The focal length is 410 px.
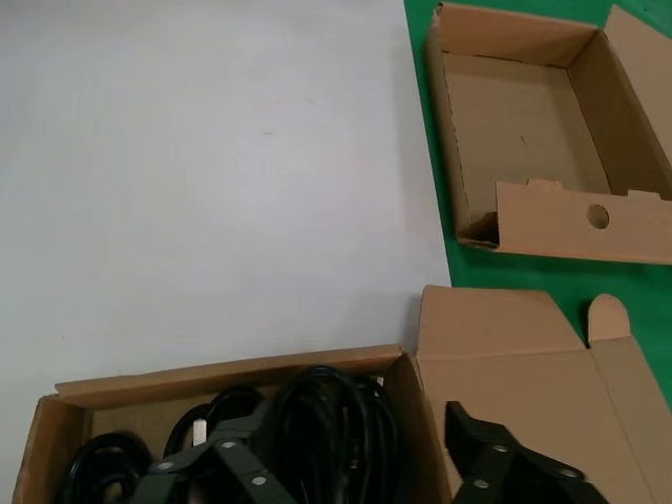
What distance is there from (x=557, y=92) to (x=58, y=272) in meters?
0.502

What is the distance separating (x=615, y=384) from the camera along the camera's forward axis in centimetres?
31.3

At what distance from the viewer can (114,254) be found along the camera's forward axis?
11.08 inches

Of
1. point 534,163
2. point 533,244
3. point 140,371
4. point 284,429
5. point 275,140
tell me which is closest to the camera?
point 284,429

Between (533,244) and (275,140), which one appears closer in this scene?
(533,244)

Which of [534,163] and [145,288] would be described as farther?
[534,163]

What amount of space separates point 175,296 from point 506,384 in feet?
0.772

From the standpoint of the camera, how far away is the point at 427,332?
0.917 ft

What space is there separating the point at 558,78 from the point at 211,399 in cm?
48.5

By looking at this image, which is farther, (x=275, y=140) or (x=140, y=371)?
(x=275, y=140)

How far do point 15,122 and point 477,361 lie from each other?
0.385m

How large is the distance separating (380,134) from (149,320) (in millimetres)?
247

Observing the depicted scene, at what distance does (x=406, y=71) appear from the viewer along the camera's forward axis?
418 mm

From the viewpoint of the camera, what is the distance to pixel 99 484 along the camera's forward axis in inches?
8.27

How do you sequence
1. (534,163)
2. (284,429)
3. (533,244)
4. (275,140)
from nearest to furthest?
(284,429)
(533,244)
(275,140)
(534,163)

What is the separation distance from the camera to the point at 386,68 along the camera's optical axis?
1.358ft

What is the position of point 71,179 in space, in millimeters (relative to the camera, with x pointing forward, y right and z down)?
(299, -195, -56)

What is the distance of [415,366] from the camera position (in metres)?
0.238

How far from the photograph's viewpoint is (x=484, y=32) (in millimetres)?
424

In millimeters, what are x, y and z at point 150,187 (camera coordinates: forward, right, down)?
(309, -141, -51)

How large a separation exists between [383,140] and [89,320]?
10.71 inches

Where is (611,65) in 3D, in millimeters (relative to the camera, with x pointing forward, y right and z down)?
(418, 281, -195)

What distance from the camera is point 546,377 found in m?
0.298
